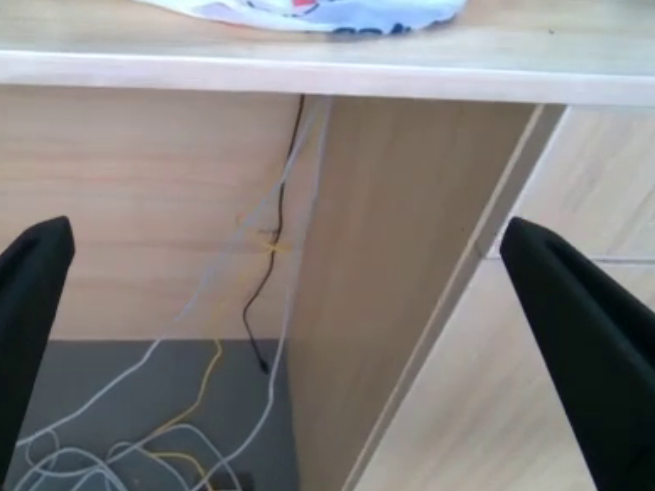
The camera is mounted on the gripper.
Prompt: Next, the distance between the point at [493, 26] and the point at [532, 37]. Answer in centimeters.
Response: 2.3 centimetres

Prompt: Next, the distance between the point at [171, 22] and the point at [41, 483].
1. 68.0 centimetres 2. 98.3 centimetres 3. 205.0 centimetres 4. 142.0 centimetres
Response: 2

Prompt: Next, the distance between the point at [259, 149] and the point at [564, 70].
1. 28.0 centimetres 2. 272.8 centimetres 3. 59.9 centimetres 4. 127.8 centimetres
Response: 3

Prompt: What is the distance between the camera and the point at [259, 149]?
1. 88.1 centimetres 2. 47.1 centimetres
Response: 1

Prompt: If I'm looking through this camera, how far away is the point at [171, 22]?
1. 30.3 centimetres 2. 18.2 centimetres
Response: 1

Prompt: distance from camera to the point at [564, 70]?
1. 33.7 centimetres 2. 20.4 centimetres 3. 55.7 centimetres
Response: 1

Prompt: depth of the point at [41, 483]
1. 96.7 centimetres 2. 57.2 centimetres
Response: 1

